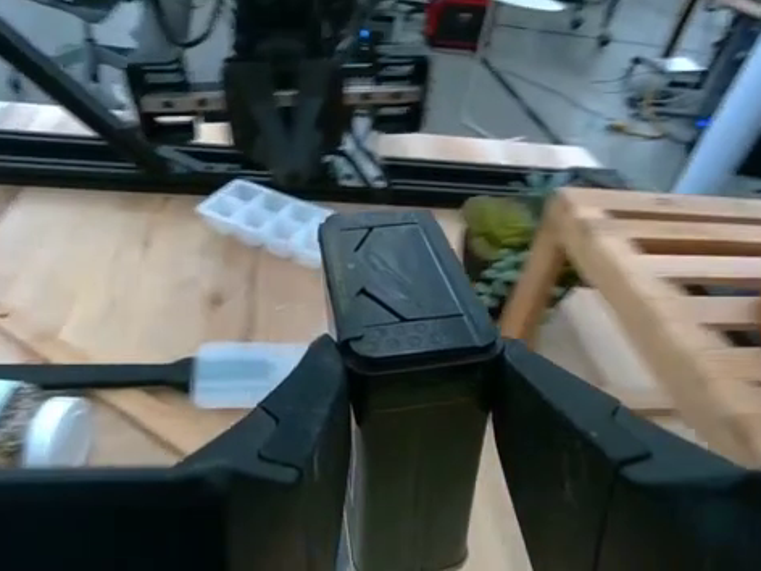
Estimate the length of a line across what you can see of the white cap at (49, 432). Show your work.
Actual size: about 3.5 cm
Edge pixels: (26, 432), (92, 432)
Size in the image = 92 - 26 = 66 px
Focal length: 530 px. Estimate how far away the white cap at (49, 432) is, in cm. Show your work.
Distance from the camera = focal length * actual size / size in the image = 530 * 3.5 / 66 = 28.1 cm
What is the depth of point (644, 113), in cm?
315.6
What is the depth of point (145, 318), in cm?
38.1
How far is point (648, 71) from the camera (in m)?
3.353
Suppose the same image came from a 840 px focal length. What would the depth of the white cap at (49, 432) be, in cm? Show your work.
Distance from the camera = focal length * actual size / size in the image = 840 * 3.5 / 66 = 44.5 cm
